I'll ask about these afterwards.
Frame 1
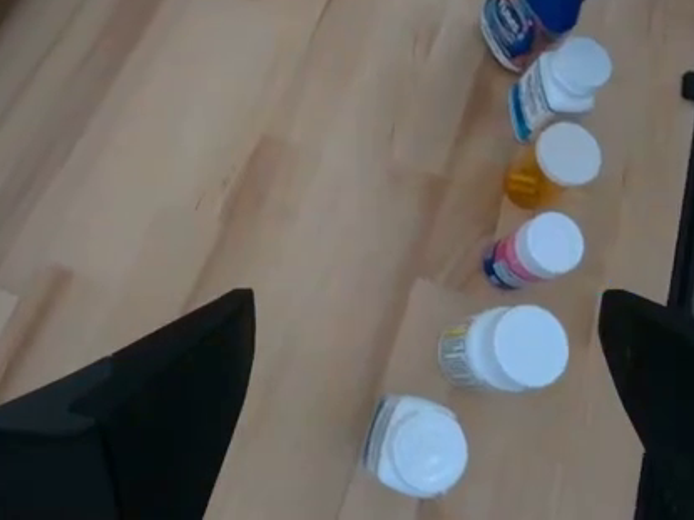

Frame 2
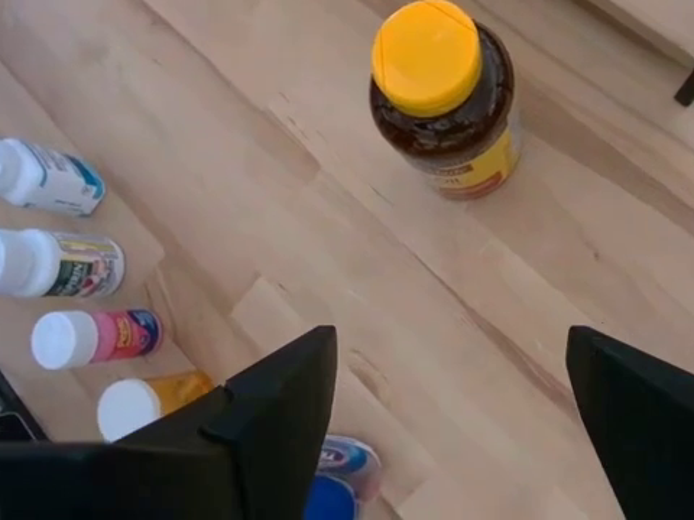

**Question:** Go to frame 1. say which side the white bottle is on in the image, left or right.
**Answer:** right

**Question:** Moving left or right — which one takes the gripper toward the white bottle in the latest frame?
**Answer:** left

